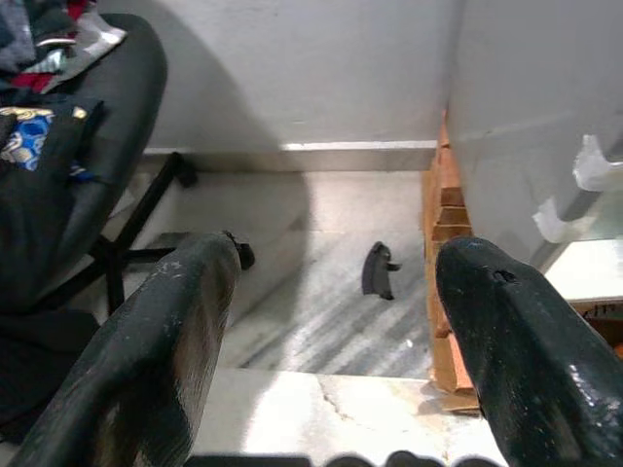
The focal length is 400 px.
Input: Give me the range from the camera to point (x=433, y=141). Round it.
Output: 88 cm
Input: Now find how far the black office chair at (x=134, y=97) is from point (x=534, y=321). Round it.
Output: 59 cm
Input: does the marble floor at (x=292, y=224) sit further than 200 cm away from the lens
Answer yes or no.
Output: no
Input: Give the depth of the black office chair at (x=134, y=97) relative to the camera. Round it.
Output: 54 cm
